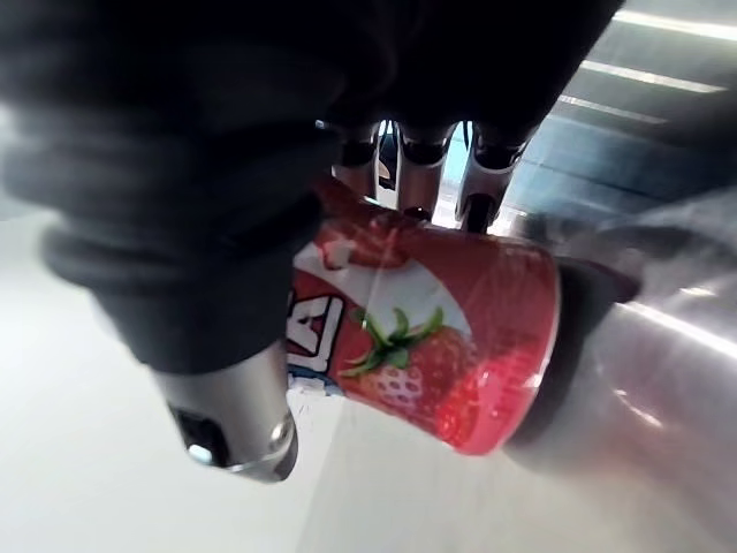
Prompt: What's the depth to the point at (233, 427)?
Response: 75 millimetres

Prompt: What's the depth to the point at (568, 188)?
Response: 158 millimetres

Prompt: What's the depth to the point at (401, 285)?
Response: 104 millimetres

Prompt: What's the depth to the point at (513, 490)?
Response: 173 millimetres

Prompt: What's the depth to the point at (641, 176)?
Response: 132 millimetres

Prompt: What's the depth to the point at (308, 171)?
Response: 58 millimetres

